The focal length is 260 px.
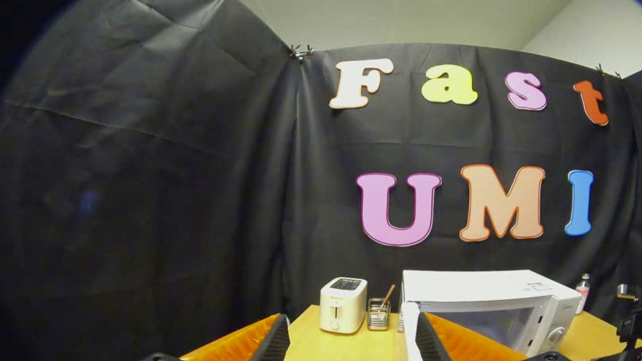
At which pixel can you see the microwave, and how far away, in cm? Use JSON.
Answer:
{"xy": [490, 303], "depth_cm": 34.9}

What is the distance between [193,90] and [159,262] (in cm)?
50.9

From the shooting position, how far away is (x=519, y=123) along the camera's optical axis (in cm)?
76.6

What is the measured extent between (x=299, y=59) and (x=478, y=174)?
1.052 m

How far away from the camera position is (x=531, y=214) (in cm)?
69.2

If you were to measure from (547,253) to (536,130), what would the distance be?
565 millimetres

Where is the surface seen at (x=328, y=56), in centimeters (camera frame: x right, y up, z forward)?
(1.5, 70.8, 114.1)

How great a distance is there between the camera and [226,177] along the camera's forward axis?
29.26 inches

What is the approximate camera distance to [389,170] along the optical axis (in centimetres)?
92.4

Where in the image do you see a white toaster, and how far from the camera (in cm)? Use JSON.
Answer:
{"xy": [343, 305], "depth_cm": 62.5}

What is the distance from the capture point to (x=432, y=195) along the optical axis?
847 millimetres

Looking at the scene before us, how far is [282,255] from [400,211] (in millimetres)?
512

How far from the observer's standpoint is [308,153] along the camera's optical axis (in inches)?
41.35

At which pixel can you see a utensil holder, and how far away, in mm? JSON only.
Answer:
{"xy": [378, 313], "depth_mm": 674}

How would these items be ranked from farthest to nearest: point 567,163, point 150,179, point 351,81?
1. point 351,81
2. point 567,163
3. point 150,179

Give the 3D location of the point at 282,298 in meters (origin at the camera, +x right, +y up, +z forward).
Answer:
(-0.174, -0.553, 0.949)

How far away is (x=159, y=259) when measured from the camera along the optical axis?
0.486 m

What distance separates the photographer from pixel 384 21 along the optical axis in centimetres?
129.4

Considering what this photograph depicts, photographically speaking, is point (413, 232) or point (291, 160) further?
point (291, 160)

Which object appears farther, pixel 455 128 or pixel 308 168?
pixel 308 168
